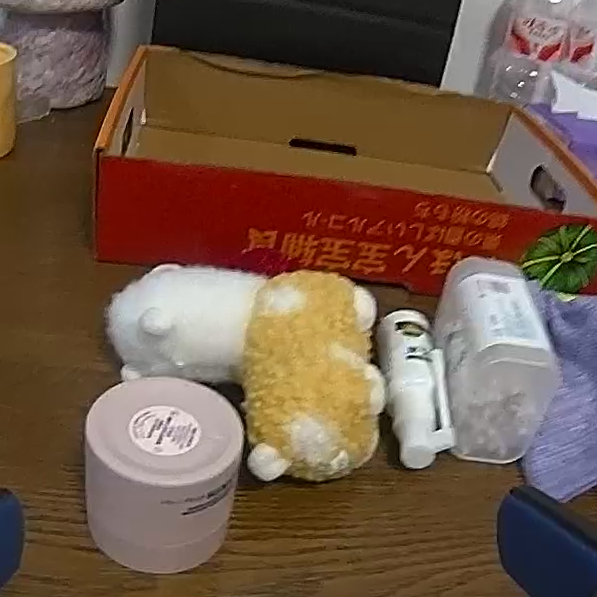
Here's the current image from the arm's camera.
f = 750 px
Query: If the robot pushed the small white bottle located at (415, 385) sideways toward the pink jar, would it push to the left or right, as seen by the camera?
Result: left
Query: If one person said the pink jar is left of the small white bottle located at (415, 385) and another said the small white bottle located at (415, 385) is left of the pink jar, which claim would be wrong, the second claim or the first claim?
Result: the second claim
